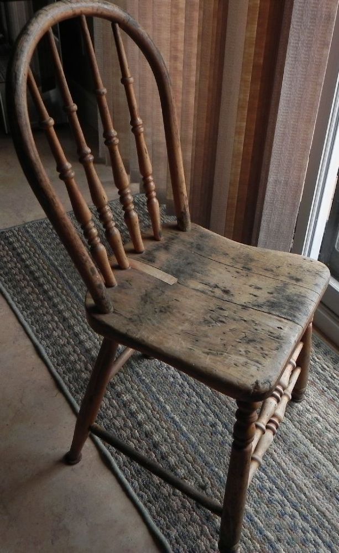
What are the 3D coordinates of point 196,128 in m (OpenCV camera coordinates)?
(0.09, -0.50, 1.70)

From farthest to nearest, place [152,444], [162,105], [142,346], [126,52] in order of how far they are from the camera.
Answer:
[126,52] → [152,444] → [162,105] → [142,346]

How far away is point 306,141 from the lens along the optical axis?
1.33 m

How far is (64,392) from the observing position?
1362 mm

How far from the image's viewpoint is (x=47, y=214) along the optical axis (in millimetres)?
800

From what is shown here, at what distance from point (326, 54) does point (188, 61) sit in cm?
53

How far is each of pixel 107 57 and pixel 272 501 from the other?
1.71 m

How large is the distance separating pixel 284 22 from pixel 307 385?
0.94m

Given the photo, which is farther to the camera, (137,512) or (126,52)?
(126,52)

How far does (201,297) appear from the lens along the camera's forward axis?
3.24ft

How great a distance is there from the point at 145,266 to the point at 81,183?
4.43 ft

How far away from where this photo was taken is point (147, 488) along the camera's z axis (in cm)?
115

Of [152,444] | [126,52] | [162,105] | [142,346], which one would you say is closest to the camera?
[142,346]

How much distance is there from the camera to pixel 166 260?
1.08 m

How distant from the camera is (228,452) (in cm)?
122

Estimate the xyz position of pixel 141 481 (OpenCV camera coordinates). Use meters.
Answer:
(-0.06, 0.47, 1.17)

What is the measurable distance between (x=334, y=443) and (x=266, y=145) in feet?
2.67

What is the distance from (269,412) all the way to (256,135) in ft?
2.65

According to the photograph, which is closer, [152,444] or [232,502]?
[232,502]

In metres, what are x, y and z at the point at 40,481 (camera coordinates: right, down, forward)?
(-0.29, 0.47, 1.17)

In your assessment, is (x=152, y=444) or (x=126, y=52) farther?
(x=126, y=52)

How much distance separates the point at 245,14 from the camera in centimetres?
136

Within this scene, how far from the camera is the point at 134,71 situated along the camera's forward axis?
188cm
